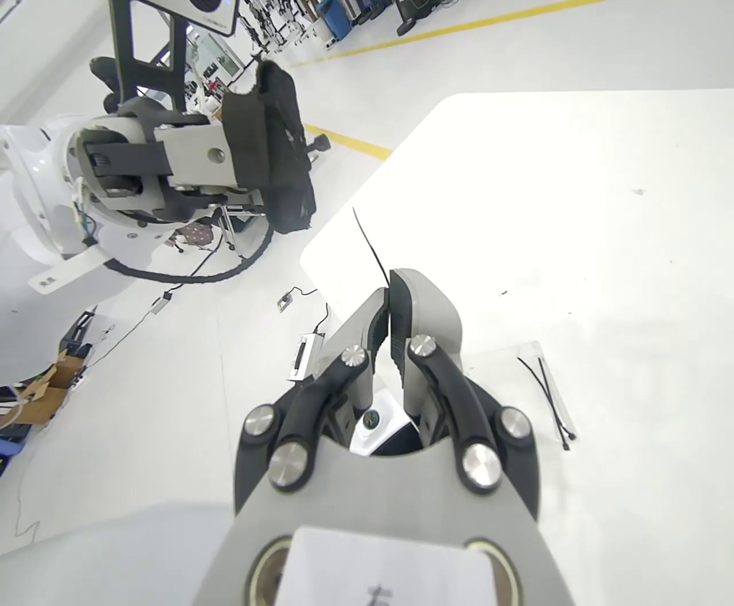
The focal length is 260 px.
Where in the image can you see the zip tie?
[368,239]

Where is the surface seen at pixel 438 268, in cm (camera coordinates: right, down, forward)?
(8.3, -2.5, 42.8)

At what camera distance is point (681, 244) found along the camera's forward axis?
10.97 inches

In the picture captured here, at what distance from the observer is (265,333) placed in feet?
5.637

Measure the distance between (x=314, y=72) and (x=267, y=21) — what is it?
255.2cm

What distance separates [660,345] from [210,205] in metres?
0.383

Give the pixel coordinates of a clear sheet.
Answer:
[536, 347]

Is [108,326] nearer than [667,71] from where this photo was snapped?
No

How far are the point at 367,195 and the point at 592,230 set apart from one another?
0.467 metres

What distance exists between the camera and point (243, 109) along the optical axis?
0.088m

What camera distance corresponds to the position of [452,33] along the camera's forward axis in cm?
247.0

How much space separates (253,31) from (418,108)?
20.188 ft

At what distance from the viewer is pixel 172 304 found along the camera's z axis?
107.18 inches

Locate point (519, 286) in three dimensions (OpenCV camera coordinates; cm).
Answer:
(17.8, 0.4, 34.6)

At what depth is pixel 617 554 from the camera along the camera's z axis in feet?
0.669

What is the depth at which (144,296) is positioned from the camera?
3203 mm

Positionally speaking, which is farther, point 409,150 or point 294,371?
point 294,371

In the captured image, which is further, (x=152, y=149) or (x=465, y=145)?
(x=465, y=145)

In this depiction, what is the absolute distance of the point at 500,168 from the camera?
1.516 ft

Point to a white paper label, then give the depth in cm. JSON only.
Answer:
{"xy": [390, 567], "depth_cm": 4.5}
